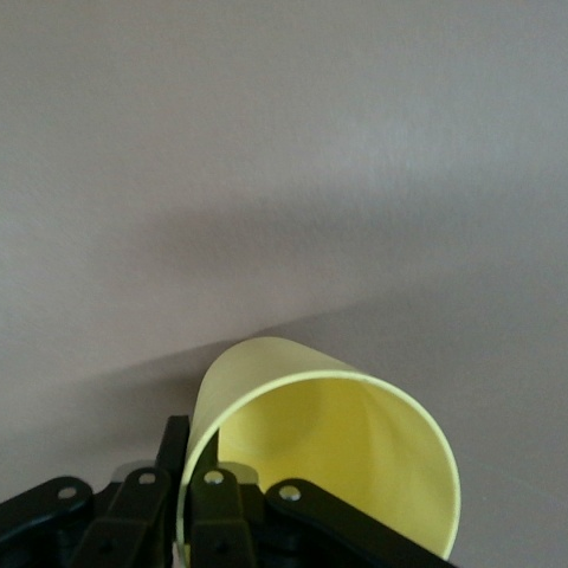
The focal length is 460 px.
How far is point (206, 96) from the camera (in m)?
0.193
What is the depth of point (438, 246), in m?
0.212
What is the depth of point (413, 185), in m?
0.207
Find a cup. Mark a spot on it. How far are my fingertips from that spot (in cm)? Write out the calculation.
Where the fingertips would meet: at (191, 462), depth ≈ 16.4 cm
Cup: at (335, 439), depth ≈ 19.8 cm
Ahead = object depth − fingertip depth = 19.8 − 16.4 = 3.4 cm
Right of the fingertips ≈ 6.0 cm
Down from the fingertips ≈ 0.3 cm
Distance = √(ahead² + right² + down²) = √(3.4² + 6.0² + 0.3²) = 6.9 cm
